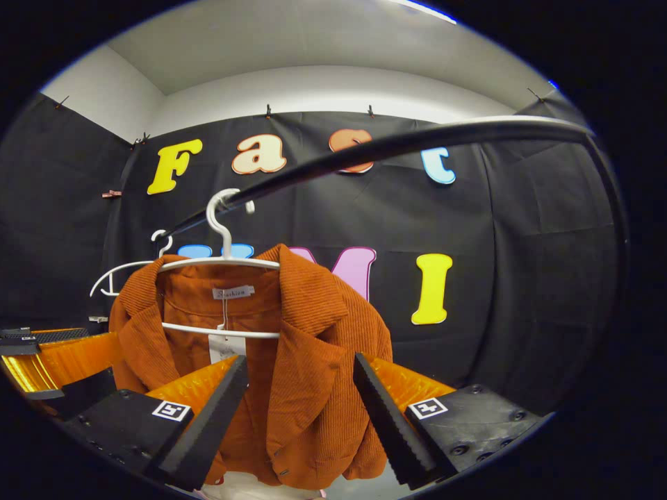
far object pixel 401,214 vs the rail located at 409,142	pixel 401,214
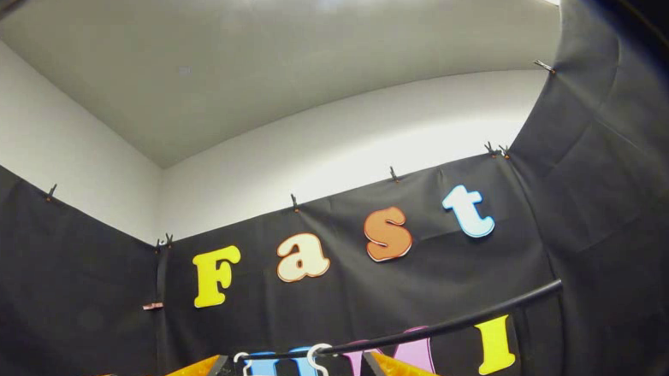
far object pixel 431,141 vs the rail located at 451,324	pixel 431,141
